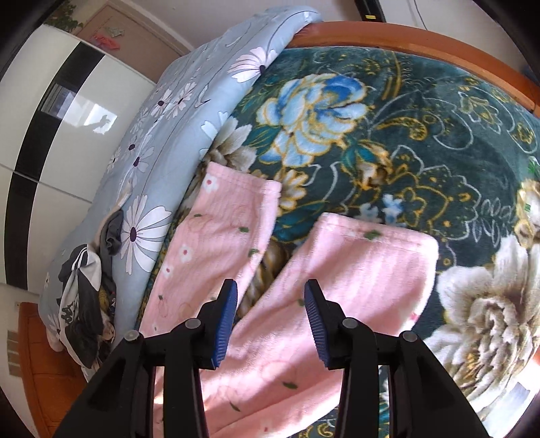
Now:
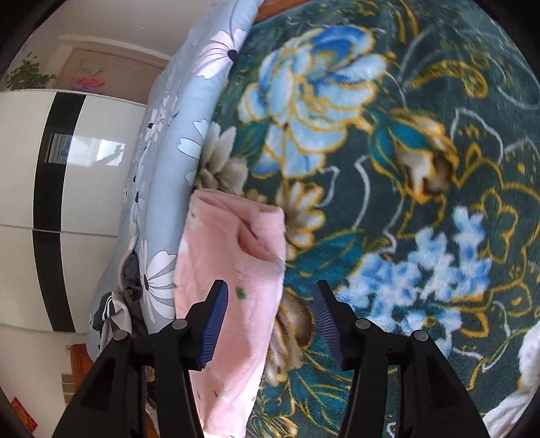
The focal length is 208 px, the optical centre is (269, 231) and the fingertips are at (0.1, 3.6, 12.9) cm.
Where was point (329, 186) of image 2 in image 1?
[312, 175]
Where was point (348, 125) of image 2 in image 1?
[332, 142]
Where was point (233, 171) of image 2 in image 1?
[243, 156]
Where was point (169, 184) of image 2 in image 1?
[185, 153]
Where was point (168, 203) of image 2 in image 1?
[179, 169]
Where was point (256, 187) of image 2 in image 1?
[261, 169]
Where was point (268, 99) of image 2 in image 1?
[282, 112]
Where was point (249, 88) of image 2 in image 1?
[270, 100]
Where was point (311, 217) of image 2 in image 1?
[297, 191]
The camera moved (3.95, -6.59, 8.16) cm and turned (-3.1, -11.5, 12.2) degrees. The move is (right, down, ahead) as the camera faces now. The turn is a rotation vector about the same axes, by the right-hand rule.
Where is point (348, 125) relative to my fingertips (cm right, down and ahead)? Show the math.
Same point in image 1: (332, 142)
Lens distortion: large, but it mostly cancels out here
With the camera's turn undone = (332, 142) rotated by (3.1, 11.5, -12.2) degrees = (359, 103)
Shift in y = 103 - 125 = -22 px
Pixels from centre = 103 - 231 = -128 px
Depth = (focal length · move down - pixels from centre · move ahead) / shift = (208 · (-6.59) - (-128) · 8.16) / (-22) = (-1370.72 - (-1044.48)) / (-22) = -326.24 / (-22) = 14.8 cm
Right of the camera ≈ 6.6 cm
Down from the camera ≈ -9.0 cm
Offset = (right, down, depth) - fingertips = (6.6, -9.0, 14.8) - (0.1, 3.6, 12.9) = (6.5, -12.6, 1.9) cm
Between the fingers? no
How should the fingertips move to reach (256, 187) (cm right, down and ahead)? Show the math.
Same point in image 1: (261, 169)
Lens distortion: small
With the camera's turn undone = (261, 169) rotated by (3.1, 11.5, -12.2) degrees = (288, 155)
Shift in x = 288 - 256 = 32 px
Pixels from centre = 288 - 269 = 19 px
Depth = (focal length · move right - pixels from centre · move ahead) / shift = (208 · 3.95 - 19 · 8.16) / 32 = (821.6 - 155.04) / 32 = 666.56 / 32 = 20.8 cm
Right of the camera = (x - centre x) · depth / focal length = (256 - 269) · 20.8 / 208 = -1.3 cm
Down from the camera = (y - centre y) · depth / focal length = (187 - 231) · 20.8 / 208 = -4.4 cm
Offset = (right, down, depth) - fingertips = (-1.3, -4.4, 20.8) - (0.1, 3.6, 12.9) = (-1.4, -8.0, 7.9) cm
Between the fingers? no
